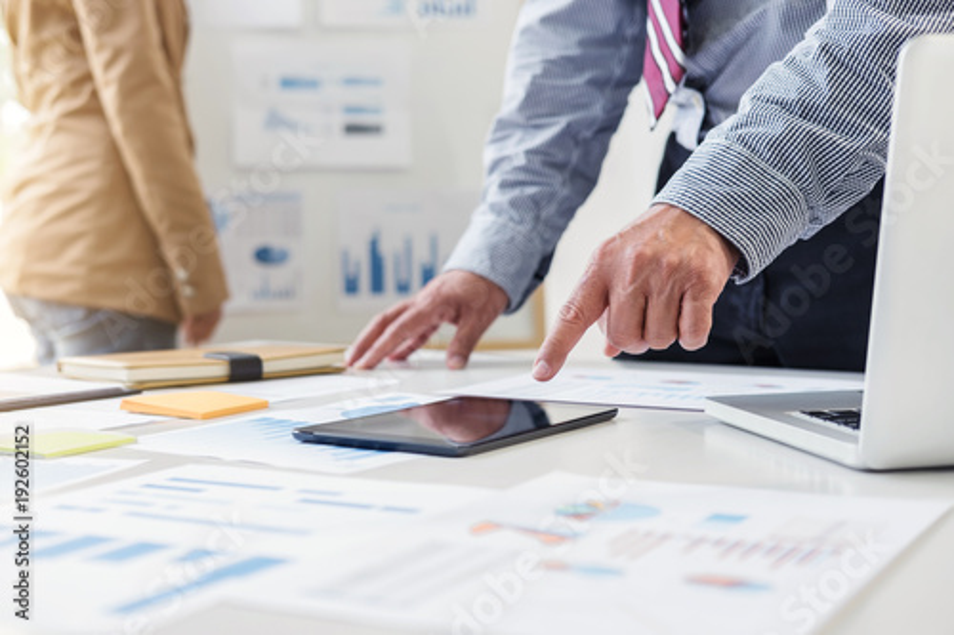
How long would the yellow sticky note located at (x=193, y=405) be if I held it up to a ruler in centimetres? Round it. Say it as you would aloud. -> eleven centimetres
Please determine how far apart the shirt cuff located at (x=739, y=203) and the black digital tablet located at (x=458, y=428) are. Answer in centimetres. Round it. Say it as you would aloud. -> twenty-five centimetres
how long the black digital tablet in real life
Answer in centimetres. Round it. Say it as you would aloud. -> twenty-one centimetres
